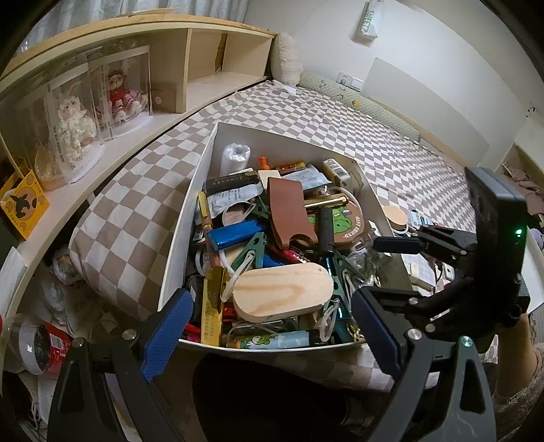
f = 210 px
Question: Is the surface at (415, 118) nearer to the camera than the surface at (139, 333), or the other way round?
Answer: the surface at (139, 333)

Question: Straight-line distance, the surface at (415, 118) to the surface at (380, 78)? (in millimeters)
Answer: 370 mm

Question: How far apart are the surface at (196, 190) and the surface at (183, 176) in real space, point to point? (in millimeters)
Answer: 148 mm

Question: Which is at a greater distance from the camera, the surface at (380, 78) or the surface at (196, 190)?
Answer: the surface at (380, 78)

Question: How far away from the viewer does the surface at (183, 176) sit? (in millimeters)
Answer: 354 mm

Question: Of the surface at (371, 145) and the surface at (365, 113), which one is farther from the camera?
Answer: the surface at (365, 113)

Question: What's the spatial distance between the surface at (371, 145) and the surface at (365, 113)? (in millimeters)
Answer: 486 mm

